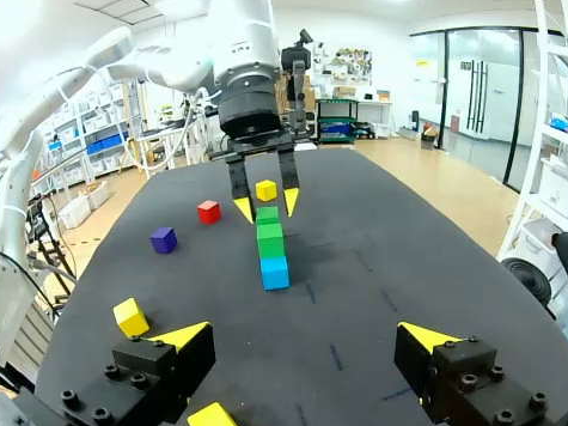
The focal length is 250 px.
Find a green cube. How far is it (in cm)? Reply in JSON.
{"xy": [270, 237], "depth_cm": 28.3}
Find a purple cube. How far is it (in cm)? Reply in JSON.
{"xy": [164, 237], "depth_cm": 33.7}
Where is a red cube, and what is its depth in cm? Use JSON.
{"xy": [208, 211], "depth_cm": 41.0}
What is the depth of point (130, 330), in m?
0.212
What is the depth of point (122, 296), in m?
0.271
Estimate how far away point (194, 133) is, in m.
2.854
